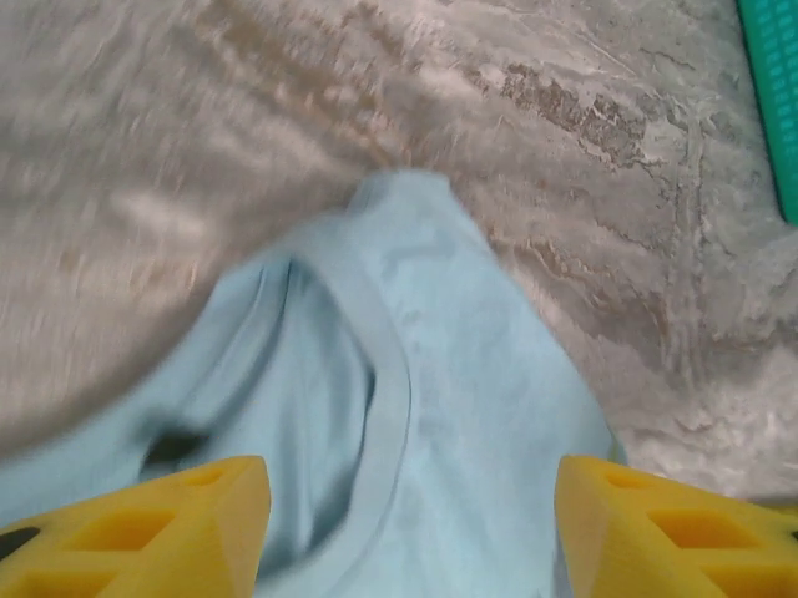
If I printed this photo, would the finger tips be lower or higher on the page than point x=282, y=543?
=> higher
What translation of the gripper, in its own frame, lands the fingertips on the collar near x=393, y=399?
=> left: 0.7 cm, down: 4.8 cm, forward: 9.0 cm
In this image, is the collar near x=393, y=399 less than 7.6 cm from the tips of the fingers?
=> no
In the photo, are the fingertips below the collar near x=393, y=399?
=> yes
